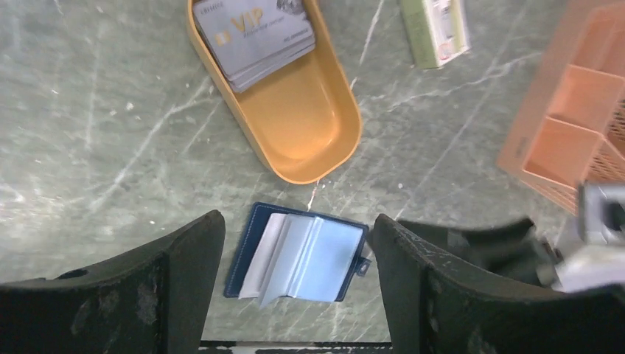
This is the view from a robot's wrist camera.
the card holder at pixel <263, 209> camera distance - 31.4 cm
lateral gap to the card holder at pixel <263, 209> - left 4.2 cm
